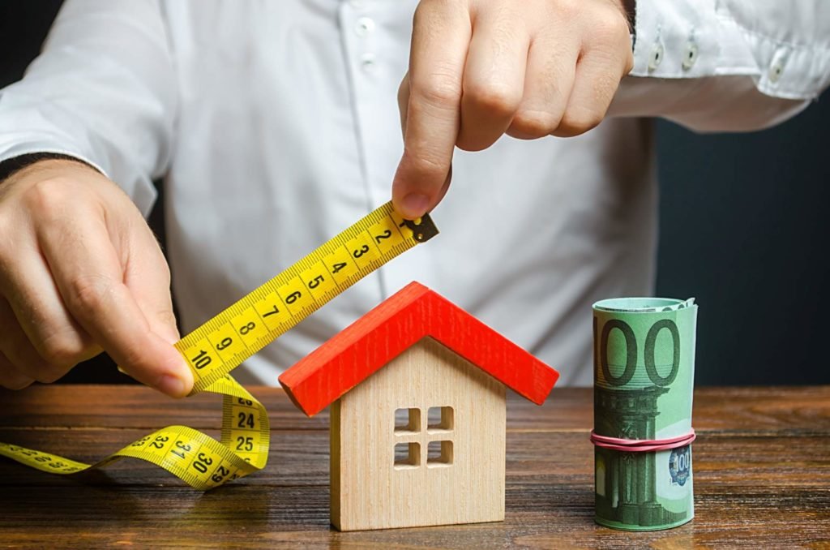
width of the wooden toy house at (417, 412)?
9.5 centimeters.
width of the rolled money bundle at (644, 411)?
3.4 centimeters.
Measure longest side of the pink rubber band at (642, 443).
3.7 centimeters.
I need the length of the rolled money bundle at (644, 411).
8.2 centimeters.
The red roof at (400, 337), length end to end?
9.7 centimeters.
